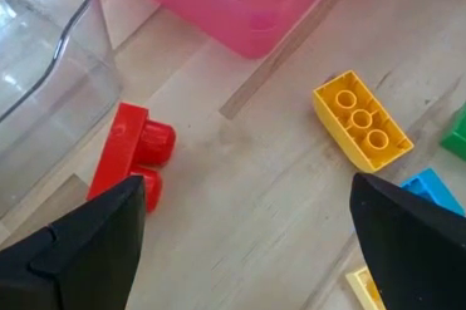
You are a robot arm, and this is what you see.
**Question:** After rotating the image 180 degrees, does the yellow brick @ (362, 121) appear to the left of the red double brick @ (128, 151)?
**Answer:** yes

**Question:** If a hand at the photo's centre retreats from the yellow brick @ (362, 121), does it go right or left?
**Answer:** left

